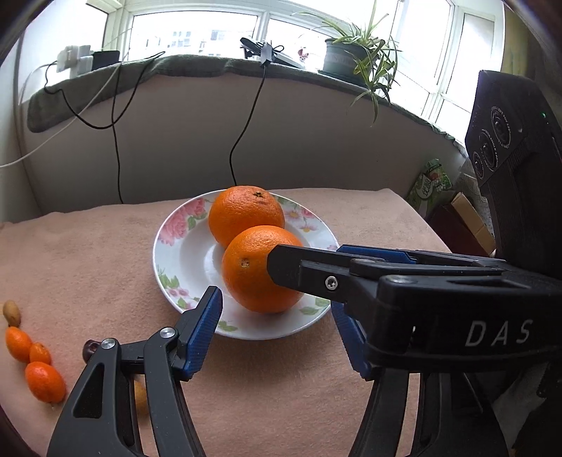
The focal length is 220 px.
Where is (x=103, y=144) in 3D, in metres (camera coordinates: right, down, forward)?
(-0.310, -0.160, 0.269)

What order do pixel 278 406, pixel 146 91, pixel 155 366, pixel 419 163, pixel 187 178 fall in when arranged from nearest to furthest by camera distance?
pixel 155 366, pixel 278 406, pixel 146 91, pixel 187 178, pixel 419 163

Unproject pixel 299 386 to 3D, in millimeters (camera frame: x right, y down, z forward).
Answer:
(18, 117, 135)

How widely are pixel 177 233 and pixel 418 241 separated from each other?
35.7cm

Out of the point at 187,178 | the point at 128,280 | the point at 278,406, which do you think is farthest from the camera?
the point at 187,178

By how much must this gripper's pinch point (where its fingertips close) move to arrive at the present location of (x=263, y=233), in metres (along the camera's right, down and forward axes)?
(-0.009, -0.035, 0.014)

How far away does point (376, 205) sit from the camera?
0.362 meters

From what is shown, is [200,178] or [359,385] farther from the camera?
[200,178]

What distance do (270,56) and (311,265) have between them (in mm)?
390

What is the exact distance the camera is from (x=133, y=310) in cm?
15.1

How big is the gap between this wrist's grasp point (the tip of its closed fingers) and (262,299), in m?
0.012

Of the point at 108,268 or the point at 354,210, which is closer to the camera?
the point at 108,268

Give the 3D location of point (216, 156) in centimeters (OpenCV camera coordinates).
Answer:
(-11.5, -14.8, 38.3)

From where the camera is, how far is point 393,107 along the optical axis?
0.440 m

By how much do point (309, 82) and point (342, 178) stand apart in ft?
0.921

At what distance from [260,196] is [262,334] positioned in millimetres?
122

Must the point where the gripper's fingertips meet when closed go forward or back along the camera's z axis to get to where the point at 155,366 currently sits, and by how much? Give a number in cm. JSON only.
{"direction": "back", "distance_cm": 7.7}

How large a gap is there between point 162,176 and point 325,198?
304mm

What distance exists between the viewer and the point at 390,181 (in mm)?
644

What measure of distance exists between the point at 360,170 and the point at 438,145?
0.407m

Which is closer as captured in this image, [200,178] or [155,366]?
[155,366]

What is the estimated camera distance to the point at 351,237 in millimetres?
280

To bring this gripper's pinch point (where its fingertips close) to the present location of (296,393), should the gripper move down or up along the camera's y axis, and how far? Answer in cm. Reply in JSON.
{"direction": "down", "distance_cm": 8.6}

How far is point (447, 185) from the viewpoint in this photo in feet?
1.952

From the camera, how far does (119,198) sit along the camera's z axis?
34.9cm

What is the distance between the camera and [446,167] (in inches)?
28.07

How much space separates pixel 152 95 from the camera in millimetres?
259
